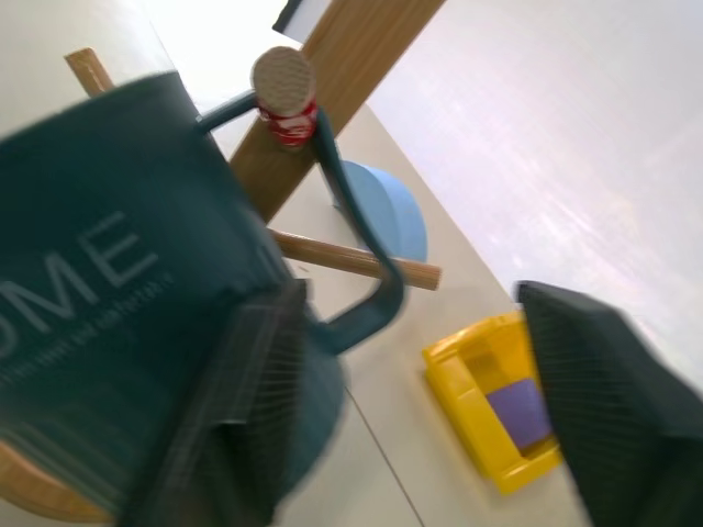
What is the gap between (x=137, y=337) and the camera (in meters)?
0.074

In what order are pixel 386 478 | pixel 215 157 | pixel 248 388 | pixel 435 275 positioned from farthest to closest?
pixel 386 478 > pixel 435 275 > pixel 215 157 > pixel 248 388

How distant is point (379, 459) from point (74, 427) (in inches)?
9.94

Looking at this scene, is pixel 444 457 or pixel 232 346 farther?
pixel 444 457

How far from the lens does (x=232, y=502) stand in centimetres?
6.1

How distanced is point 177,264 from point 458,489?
1.024 feet

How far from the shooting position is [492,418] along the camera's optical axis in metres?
0.339

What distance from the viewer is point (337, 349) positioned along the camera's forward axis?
0.133m

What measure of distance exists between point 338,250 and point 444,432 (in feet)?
0.847

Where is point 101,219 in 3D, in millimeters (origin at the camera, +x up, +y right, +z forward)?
(7, -40, 70)

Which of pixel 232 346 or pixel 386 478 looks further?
pixel 386 478

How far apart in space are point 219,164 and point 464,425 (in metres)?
0.309

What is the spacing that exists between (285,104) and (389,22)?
3.4cm

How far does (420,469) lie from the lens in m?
0.309

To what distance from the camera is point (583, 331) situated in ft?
0.242

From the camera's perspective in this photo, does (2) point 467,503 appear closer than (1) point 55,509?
No

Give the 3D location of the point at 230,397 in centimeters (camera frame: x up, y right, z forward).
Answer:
(-1.9, -1.6, 6.0)

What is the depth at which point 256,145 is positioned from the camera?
126 millimetres

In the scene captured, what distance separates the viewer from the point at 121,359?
72 millimetres

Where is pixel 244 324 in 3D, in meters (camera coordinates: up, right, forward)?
(-0.011, -0.017, 0.075)

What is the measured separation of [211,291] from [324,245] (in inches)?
2.41

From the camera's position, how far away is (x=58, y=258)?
2.71 inches

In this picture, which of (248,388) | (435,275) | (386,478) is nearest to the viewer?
(248,388)
